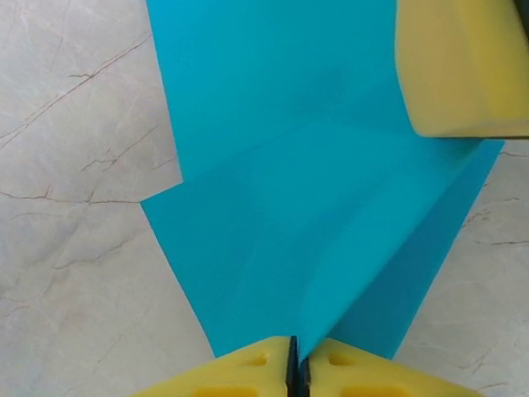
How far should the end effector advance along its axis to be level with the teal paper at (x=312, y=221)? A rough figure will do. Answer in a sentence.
Counting only the direction the gripper points, the teal paper is ahead of the jaw tips by 34 millimetres.
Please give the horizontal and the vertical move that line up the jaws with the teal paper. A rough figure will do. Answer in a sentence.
The gripper is lined up with the teal paper once it moves 4 millimetres right and 14 millimetres up.
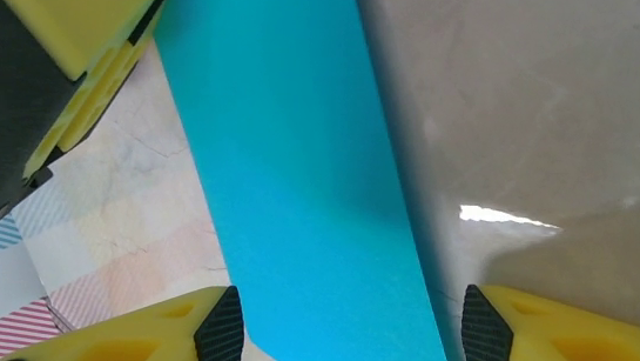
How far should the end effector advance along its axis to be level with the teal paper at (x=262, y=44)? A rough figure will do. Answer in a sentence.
Counting only the direction the gripper points, the teal paper is ahead of the jaw tips by 44 millimetres.
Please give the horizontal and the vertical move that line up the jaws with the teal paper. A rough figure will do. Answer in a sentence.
The gripper is lined up with the teal paper once it moves 22 millimetres left and 42 millimetres up.
